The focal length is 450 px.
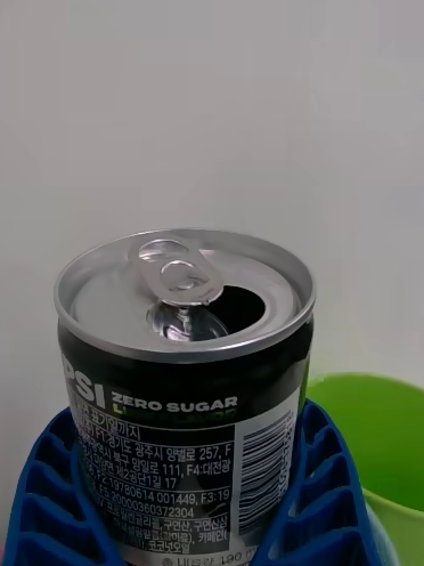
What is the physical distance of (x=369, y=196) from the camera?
1.347ft

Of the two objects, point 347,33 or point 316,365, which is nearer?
point 347,33

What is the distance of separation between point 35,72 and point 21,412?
17.8 centimetres

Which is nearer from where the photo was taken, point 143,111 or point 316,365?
point 143,111

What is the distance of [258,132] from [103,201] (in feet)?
0.397

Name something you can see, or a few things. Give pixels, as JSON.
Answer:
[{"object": "aluminum can", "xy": [185, 396]}]

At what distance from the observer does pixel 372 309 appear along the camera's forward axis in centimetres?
48.7

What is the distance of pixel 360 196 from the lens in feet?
1.314

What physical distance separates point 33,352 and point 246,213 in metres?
0.164

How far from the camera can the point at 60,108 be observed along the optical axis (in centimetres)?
21.1

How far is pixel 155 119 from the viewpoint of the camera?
0.245 meters

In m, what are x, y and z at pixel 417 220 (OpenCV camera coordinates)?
(0.223, -0.068, 0.489)

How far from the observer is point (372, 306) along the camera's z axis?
485mm

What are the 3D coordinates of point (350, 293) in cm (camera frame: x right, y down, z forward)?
(13.5, 1.0, 44.5)

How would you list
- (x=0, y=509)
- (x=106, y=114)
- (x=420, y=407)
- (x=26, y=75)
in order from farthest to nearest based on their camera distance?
(x=420, y=407), (x=0, y=509), (x=106, y=114), (x=26, y=75)

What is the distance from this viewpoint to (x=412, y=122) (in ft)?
1.365

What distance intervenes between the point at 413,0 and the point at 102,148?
310 mm

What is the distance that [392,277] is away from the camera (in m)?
0.496
